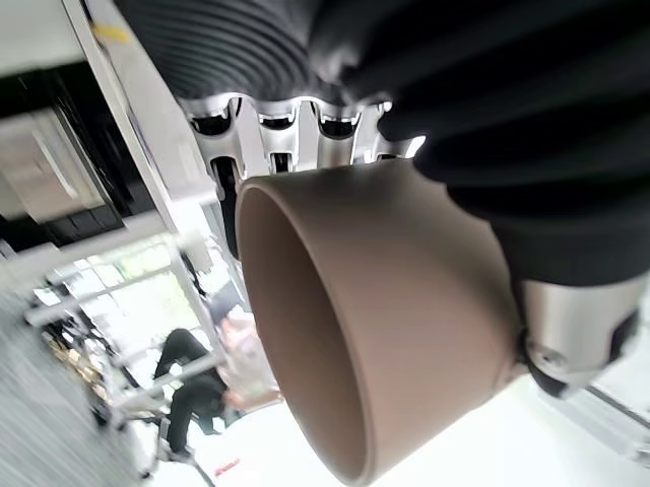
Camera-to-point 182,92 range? about 8.8 cm
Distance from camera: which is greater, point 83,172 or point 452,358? point 83,172
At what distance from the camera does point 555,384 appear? about 8.1 cm
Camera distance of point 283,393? about 14.5 cm
